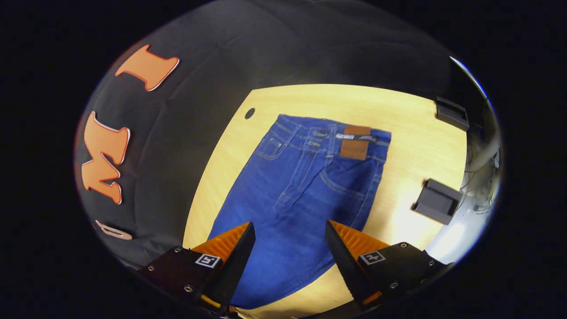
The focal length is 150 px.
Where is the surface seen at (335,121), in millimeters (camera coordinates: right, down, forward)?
(107, -91, 274)

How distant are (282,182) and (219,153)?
38.6 cm

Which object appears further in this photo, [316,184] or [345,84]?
[345,84]

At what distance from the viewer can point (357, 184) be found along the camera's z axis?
185 mm

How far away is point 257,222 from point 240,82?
0.635 meters

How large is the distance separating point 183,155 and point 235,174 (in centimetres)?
28.8

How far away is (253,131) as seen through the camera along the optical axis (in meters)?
0.451

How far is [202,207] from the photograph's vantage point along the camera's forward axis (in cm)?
50.0

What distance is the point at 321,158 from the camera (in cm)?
23.2

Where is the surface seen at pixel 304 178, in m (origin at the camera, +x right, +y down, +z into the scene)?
(0.037, 0.039, 0.253)

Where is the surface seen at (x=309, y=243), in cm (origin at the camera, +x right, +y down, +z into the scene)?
(4.4, 15.9, 19.8)

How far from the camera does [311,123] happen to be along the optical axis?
30.1 centimetres

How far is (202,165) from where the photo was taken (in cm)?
59.2

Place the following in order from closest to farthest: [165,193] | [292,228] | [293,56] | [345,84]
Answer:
[292,228] → [165,193] → [293,56] → [345,84]

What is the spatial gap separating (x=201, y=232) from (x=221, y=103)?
2.053ft

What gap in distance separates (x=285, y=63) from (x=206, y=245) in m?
0.761

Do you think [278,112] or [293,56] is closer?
[278,112]

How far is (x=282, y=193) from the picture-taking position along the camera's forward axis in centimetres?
27.6

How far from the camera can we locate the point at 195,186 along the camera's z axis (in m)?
0.595

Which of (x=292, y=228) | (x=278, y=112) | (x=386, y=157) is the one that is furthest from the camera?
(x=278, y=112)

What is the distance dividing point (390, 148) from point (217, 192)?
0.510 meters

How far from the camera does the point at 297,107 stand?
1.195 ft

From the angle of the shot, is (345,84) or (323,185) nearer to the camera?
(323,185)
